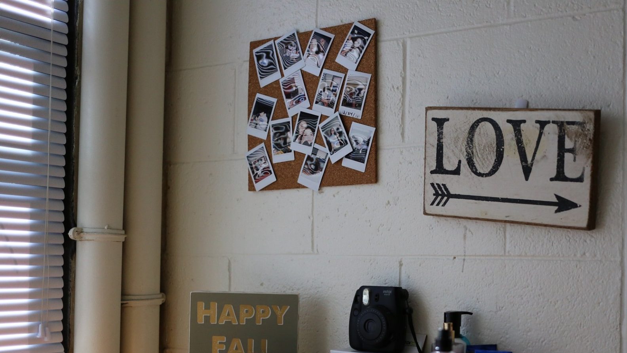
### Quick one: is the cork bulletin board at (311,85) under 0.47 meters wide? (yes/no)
Yes

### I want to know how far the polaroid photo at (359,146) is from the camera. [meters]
1.824 meters

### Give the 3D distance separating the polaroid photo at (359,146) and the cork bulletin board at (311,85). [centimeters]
15.9 centimeters

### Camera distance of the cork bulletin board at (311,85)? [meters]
1.879 meters

